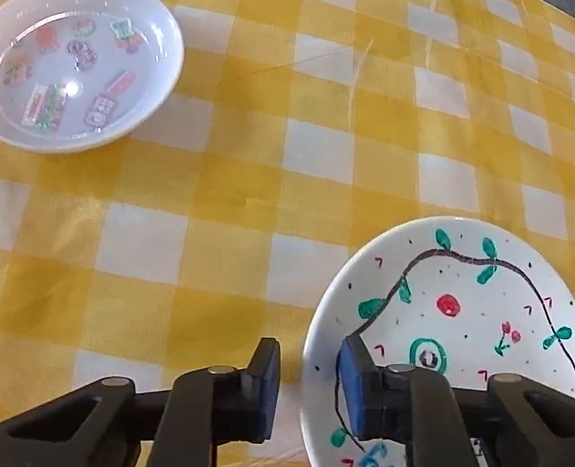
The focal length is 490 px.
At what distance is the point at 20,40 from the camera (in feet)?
0.600

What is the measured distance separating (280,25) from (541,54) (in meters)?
0.190

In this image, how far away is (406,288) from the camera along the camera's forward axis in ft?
0.613

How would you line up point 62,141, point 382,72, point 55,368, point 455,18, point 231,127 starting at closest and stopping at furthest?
1. point 55,368
2. point 62,141
3. point 231,127
4. point 382,72
5. point 455,18

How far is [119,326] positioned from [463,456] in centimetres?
12.7

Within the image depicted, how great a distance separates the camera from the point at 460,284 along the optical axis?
19.6 cm

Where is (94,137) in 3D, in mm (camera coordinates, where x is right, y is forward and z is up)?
(-73, 172, 36)

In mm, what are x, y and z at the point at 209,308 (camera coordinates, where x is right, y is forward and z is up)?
(-28, 171, -27)

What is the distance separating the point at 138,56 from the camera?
0.196m

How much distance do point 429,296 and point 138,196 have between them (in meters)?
0.121

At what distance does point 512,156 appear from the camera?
0.241m

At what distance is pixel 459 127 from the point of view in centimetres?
23.7

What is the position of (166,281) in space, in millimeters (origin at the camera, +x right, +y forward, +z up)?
(-43, 171, -17)

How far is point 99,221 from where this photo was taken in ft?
0.561

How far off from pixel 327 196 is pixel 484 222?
0.071 meters

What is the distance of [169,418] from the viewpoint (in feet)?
0.263

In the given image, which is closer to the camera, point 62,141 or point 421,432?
point 421,432

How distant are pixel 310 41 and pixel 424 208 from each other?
0.100m

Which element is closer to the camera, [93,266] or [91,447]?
[91,447]

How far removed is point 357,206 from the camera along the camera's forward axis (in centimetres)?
20.3

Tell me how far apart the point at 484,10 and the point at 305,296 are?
0.241 metres

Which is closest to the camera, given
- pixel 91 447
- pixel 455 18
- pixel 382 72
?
pixel 91 447

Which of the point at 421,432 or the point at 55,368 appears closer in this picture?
the point at 421,432
